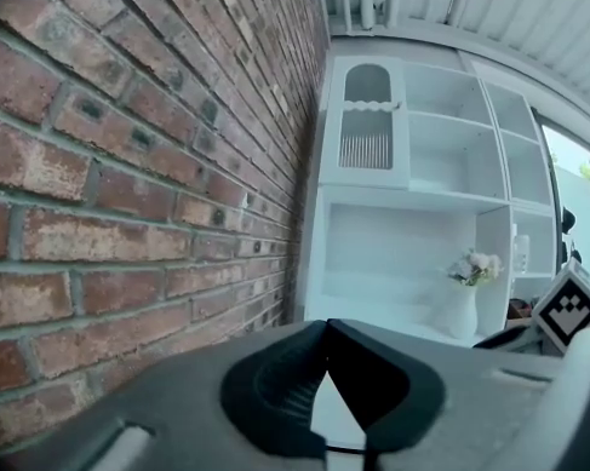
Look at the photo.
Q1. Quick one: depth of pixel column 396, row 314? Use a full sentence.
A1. Seen from the camera, pixel column 396, row 314 lies at a depth of 67.3 centimeters.

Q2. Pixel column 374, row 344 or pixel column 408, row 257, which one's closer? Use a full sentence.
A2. Weighing pixel column 408, row 257 against pixel column 374, row 344 for camera distance, the nearer is pixel column 374, row 344.

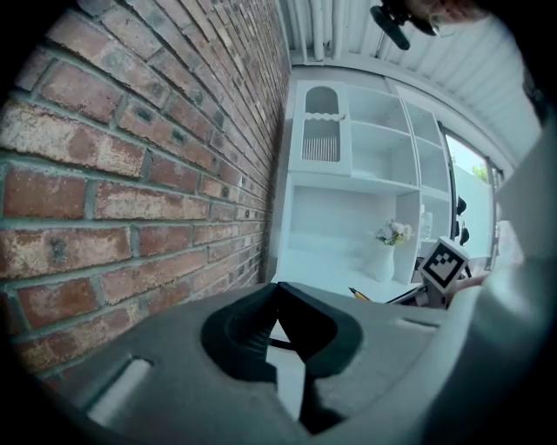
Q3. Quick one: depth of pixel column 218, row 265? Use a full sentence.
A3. Seen from the camera, pixel column 218, row 265 lies at a depth of 35.8 centimeters.

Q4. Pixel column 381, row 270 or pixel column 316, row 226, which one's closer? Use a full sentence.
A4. Weighing pixel column 316, row 226 against pixel column 381, row 270 for camera distance, the nearer is pixel column 381, row 270.

